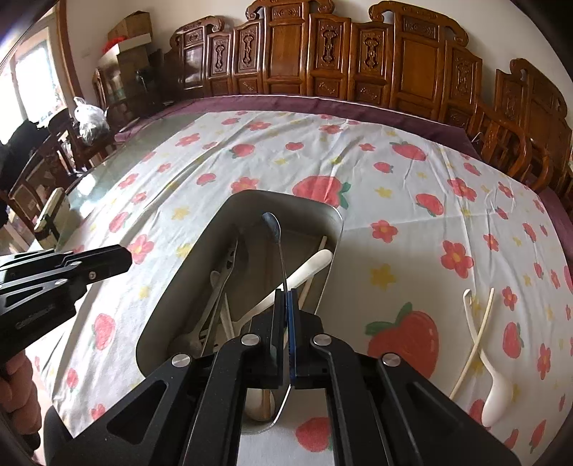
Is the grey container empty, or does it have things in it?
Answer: It has things in it
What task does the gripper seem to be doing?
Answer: Picking up or placing a utensil
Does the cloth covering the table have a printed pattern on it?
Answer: Yes, the cloth has a printed pattern.
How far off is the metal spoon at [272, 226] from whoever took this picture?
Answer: 8 inches.
